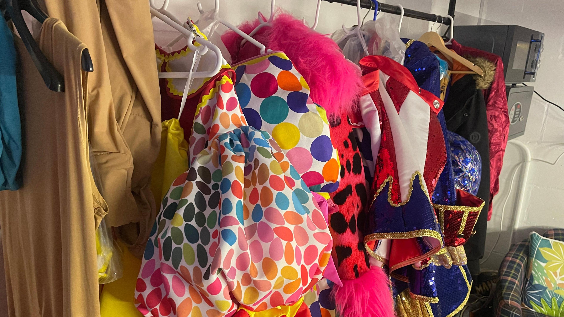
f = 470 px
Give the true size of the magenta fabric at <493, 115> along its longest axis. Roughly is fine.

0.8 m

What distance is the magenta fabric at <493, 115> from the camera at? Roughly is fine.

2.2 m

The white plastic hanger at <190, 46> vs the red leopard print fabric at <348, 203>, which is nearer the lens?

the white plastic hanger

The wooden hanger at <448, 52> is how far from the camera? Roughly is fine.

2.1 m

